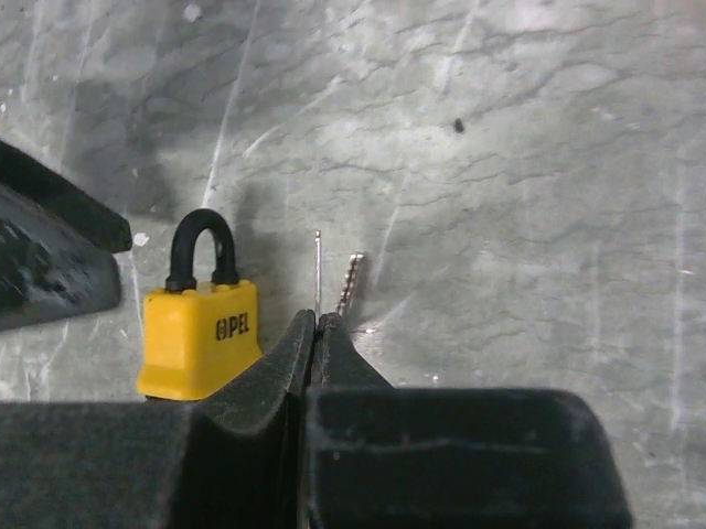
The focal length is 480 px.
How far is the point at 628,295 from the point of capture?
0.15 metres

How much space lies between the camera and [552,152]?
15.1 cm

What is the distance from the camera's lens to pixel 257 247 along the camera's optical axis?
188 millimetres

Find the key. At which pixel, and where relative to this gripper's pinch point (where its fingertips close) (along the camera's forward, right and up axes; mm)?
(318,270), offset (33, -3, 16)

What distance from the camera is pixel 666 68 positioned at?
0.14 metres

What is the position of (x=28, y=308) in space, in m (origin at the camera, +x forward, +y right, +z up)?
(0.094, -0.065, -0.009)

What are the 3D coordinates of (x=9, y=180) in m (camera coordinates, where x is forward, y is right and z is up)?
(0.161, -0.119, 0.029)

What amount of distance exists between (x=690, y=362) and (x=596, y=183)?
6.2 centimetres

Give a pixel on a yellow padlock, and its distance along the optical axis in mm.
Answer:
[196,336], 152 mm

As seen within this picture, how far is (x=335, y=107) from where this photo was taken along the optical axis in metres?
0.17

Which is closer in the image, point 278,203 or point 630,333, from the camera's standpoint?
point 630,333

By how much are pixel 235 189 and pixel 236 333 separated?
57 millimetres

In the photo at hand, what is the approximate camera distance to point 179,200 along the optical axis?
0.20m

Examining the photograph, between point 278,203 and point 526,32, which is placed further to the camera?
point 278,203

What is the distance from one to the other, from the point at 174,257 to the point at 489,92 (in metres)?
0.12

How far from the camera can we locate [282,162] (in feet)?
0.59

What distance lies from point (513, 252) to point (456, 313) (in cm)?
2.8

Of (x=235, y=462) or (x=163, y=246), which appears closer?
(x=235, y=462)

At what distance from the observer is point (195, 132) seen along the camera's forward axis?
0.619 ft
